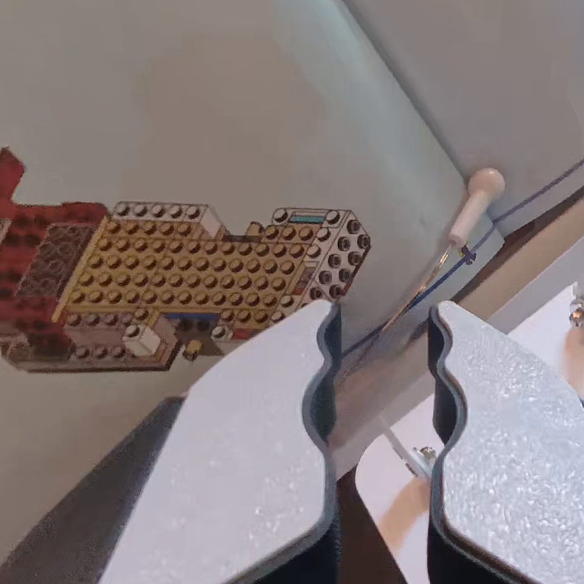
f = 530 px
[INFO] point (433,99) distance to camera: 151 mm
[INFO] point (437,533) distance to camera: 66 mm
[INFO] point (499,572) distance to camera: 60 mm
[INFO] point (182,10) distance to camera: 132 mm
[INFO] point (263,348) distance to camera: 110 mm
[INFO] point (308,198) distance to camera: 136 mm
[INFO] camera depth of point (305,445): 83 mm
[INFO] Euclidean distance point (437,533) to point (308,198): 90 mm
